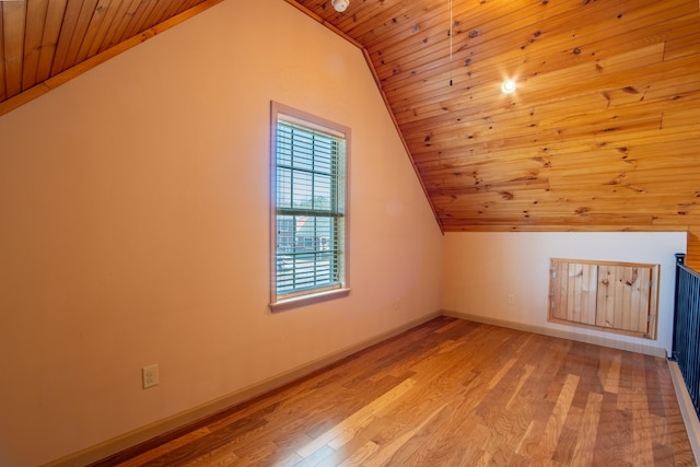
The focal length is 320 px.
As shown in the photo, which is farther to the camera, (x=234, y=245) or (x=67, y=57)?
(x=234, y=245)

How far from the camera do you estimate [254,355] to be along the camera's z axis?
7.62 ft

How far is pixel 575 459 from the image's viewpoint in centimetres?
172

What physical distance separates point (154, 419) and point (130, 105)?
1789 mm

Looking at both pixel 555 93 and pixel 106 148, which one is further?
pixel 555 93

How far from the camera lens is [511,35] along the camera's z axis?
2.48 metres

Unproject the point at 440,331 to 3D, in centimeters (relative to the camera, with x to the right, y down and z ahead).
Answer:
(108, 118, 382)

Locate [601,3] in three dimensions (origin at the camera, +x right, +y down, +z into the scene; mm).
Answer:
(1655, -1514, 2107)

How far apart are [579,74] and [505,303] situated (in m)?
2.64

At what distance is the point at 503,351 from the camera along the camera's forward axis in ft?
10.6

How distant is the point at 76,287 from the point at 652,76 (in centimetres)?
382

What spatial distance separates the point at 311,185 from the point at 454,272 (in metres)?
2.68

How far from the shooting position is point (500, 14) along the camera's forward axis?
2.37 m

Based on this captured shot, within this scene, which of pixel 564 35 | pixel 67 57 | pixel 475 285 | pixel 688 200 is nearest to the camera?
pixel 67 57

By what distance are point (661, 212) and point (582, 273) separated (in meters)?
0.91

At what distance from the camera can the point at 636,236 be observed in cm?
321

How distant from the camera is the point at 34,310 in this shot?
1495 millimetres

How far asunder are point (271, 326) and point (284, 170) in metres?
1.21

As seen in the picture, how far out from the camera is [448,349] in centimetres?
328

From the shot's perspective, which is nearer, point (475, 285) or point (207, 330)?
point (207, 330)

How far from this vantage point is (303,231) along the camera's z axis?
106 inches

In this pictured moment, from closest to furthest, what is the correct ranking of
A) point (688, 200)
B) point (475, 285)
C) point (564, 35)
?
point (564, 35) < point (688, 200) < point (475, 285)

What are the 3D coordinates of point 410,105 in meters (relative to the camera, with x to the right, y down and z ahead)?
(0.64, -1.34, 3.36)
